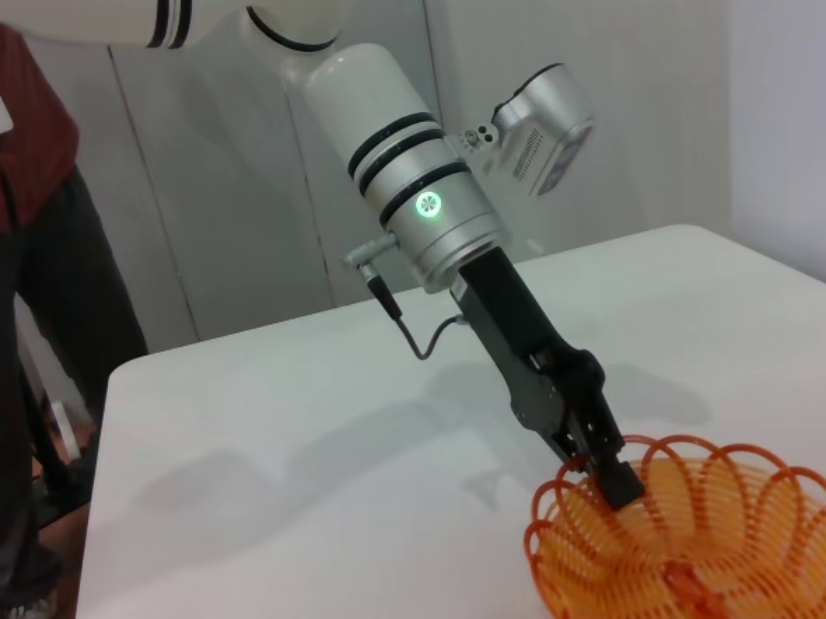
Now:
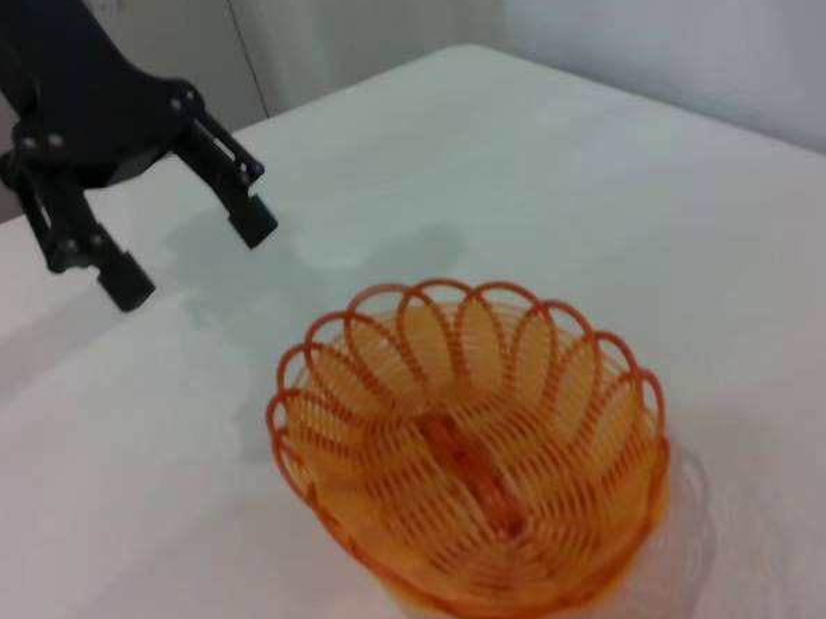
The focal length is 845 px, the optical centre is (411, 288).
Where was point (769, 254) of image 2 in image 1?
out of view
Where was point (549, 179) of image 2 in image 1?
[772, 355]
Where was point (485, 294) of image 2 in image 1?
[730, 455]
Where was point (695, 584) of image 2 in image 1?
out of view
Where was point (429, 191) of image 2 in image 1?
[649, 353]
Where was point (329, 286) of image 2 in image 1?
hidden
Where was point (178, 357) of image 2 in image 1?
[422, 477]
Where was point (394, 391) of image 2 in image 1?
[636, 535]
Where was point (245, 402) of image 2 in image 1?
[485, 526]
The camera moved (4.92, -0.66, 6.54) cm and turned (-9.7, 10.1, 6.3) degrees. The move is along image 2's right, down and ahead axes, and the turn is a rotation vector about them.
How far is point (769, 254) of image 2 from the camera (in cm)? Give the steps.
Match in image 1: out of view, so can't triangulate
Estimated depth ≈ 45.0 cm
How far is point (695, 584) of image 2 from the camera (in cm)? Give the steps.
Match in image 1: out of view, so can't triangulate
Estimated depth ≈ 29.8 cm
